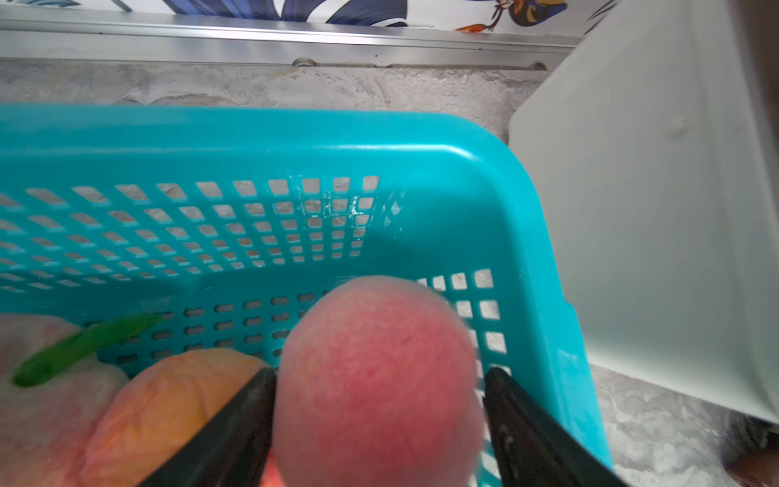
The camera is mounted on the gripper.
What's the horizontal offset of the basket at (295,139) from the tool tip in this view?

2.5 cm left

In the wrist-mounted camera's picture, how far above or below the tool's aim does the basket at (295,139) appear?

7.5 cm up

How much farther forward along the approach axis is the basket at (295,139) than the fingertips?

around 1.9 cm

